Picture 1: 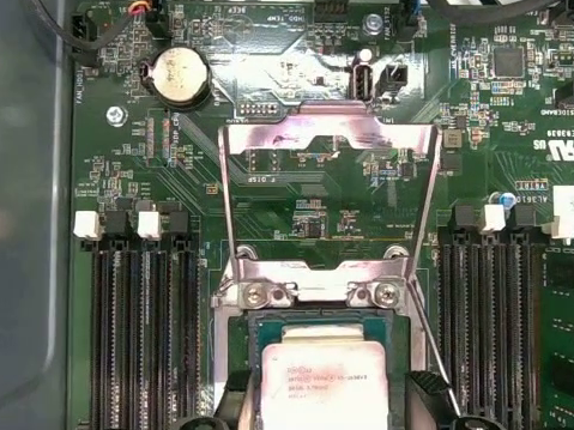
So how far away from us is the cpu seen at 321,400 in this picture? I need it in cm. About 16.3 cm
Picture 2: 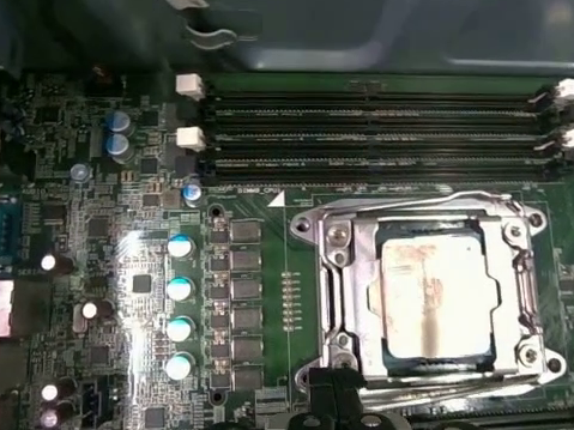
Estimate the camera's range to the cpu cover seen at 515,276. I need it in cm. About 17.7 cm
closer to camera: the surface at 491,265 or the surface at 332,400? The surface at 332,400
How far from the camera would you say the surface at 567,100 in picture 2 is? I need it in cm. About 18.3 cm
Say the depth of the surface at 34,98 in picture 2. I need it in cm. About 18.3 cm
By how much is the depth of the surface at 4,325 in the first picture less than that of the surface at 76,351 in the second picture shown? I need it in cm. 2.8 cm
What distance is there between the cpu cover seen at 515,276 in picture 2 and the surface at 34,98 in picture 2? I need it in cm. About 19.5 cm
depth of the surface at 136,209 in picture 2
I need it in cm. About 17.8 cm
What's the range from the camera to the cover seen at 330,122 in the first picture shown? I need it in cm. About 17.3 cm
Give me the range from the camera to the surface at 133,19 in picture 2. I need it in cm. About 15.7 cm
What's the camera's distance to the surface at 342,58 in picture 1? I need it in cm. About 17.6 cm
